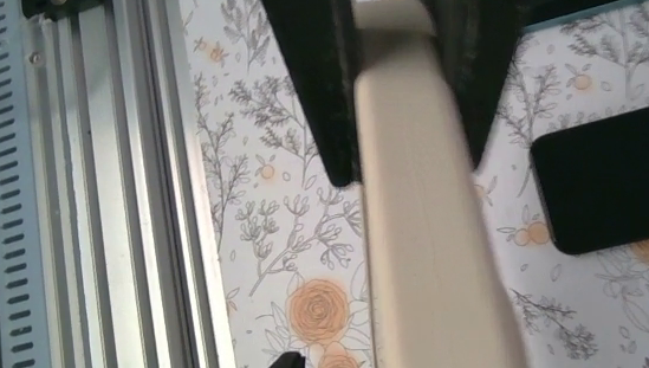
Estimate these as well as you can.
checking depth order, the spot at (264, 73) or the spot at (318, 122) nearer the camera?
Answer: the spot at (318, 122)
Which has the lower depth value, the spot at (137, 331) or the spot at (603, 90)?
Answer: the spot at (603, 90)
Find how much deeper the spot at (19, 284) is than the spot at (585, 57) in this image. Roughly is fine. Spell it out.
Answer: nine centimetres
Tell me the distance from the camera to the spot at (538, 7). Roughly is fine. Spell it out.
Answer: thirty centimetres
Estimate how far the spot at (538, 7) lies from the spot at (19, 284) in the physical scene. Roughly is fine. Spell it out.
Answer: forty centimetres
